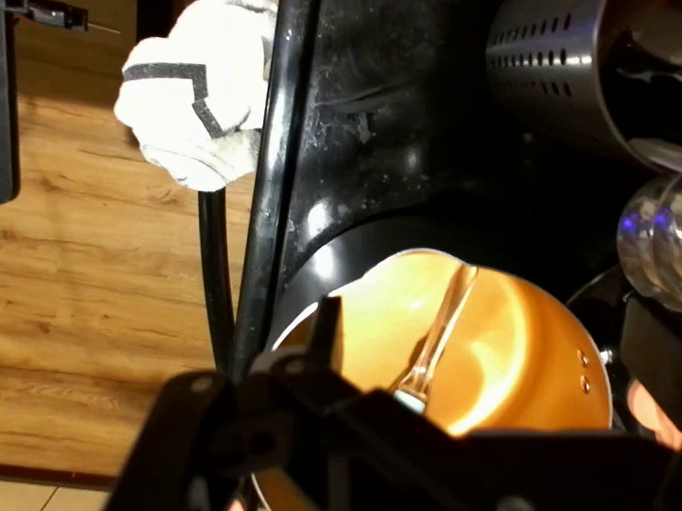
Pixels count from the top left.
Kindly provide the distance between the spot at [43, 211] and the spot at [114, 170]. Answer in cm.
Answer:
21.5 centimetres.
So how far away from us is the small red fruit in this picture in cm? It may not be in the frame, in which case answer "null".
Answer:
null
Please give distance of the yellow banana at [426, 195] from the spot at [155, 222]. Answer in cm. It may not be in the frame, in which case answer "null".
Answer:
null
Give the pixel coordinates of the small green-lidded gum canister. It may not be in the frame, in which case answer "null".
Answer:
null
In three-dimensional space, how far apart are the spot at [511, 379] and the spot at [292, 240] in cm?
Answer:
21.6 centimetres.
